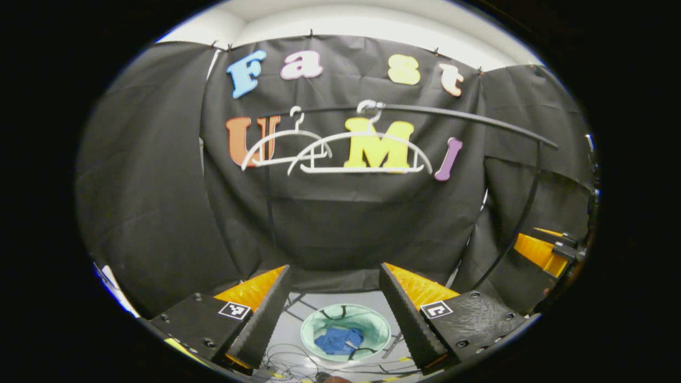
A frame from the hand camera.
How far does the camera sit from the spot at pixel <401, 213>? A rough figure will do.
97 cm
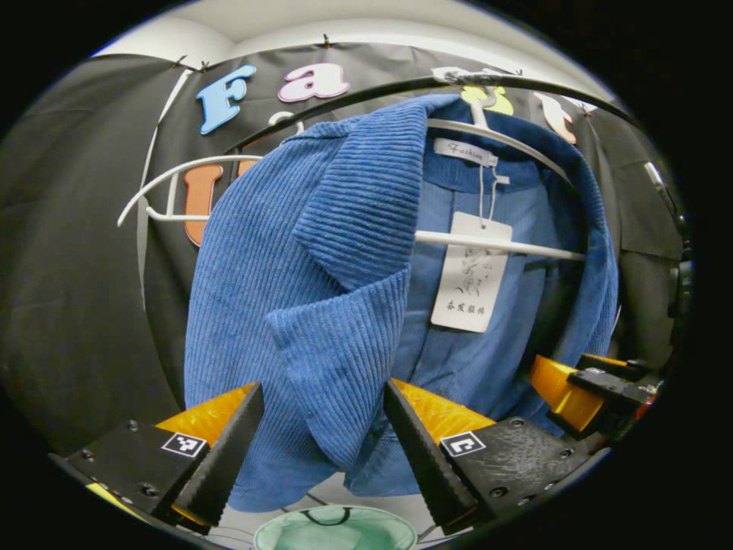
How far does the camera sit from the paper tag at <473, 273>? A rough figure will do.
16 cm
